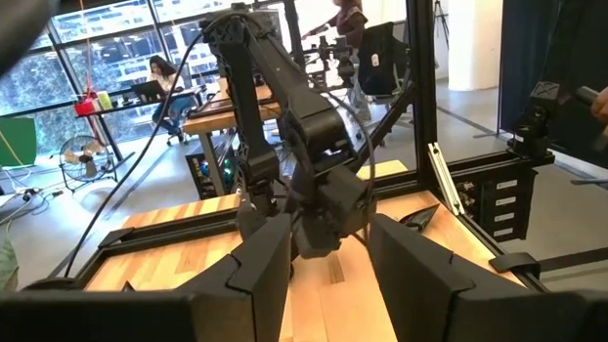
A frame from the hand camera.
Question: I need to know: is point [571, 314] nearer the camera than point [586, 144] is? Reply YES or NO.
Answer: YES

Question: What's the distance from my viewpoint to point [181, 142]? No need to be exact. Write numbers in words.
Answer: Four hundred seventy-three centimetres

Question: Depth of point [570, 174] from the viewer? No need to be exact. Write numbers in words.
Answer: Two hundred thirteen centimetres

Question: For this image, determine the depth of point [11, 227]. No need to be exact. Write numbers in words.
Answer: Three hundred ten centimetres

